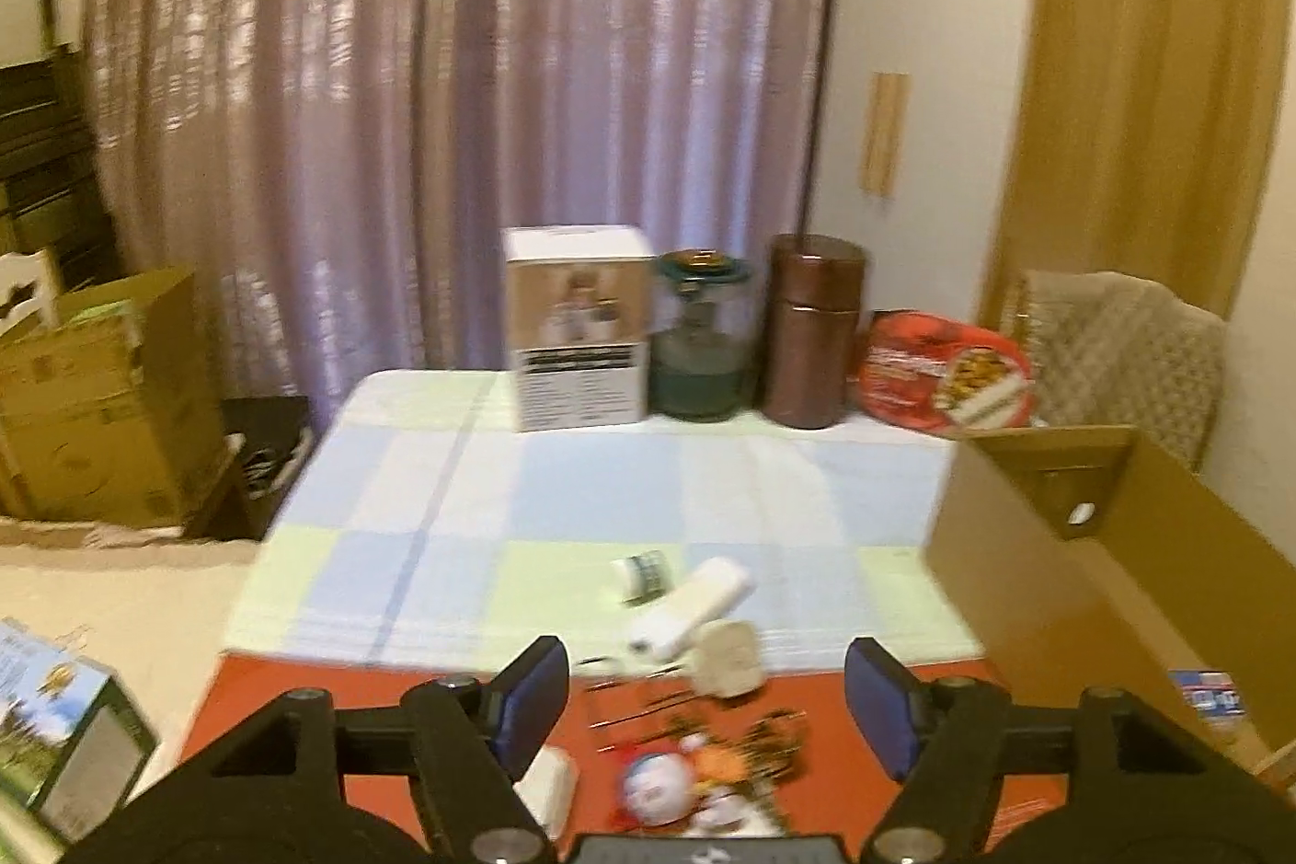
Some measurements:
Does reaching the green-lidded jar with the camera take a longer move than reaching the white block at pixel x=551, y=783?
Yes

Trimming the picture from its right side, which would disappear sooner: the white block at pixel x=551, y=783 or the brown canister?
The brown canister

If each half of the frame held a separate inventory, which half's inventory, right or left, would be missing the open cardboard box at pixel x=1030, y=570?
Left

